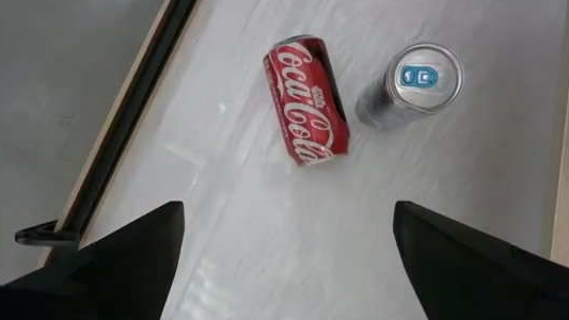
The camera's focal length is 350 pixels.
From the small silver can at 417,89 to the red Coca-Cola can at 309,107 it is 10.1 cm.
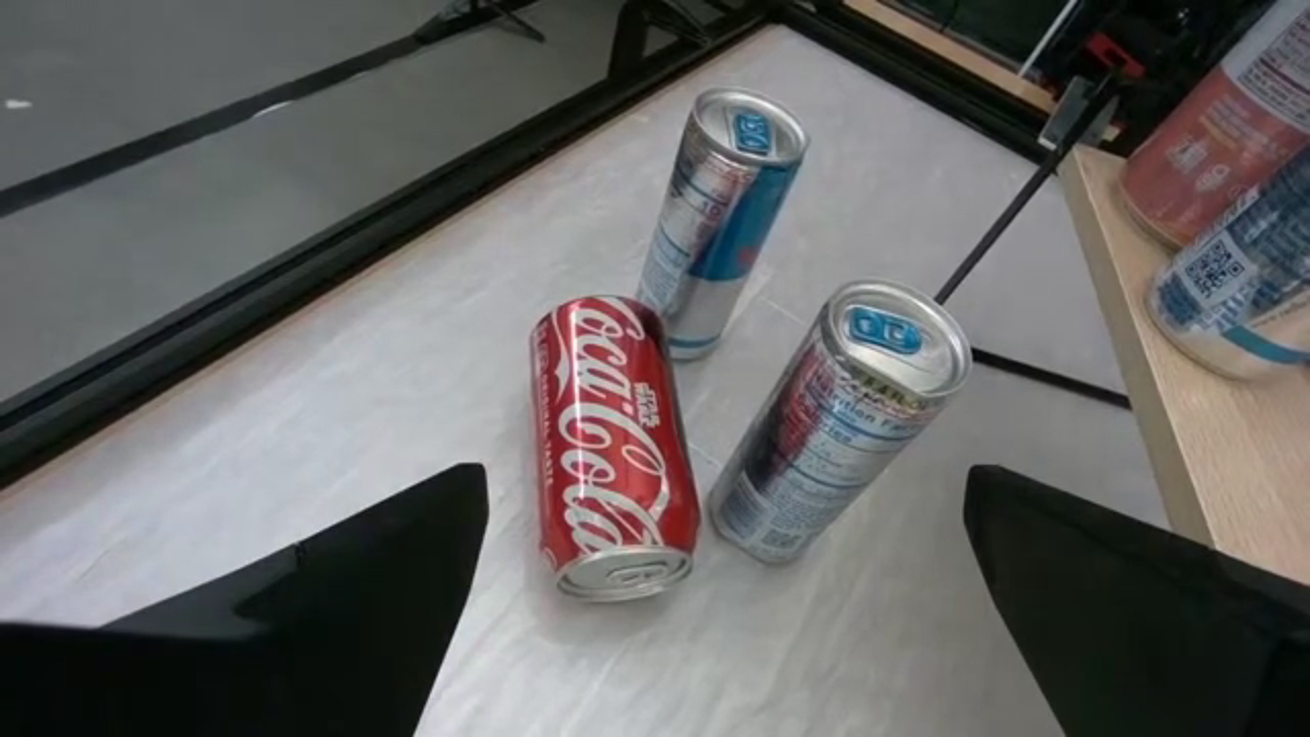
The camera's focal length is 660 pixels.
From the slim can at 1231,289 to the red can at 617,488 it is 21.2 cm.
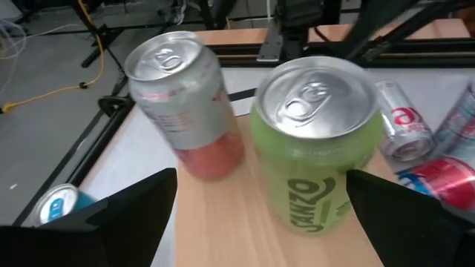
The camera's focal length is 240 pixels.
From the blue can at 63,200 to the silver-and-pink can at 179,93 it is 22.8 cm.
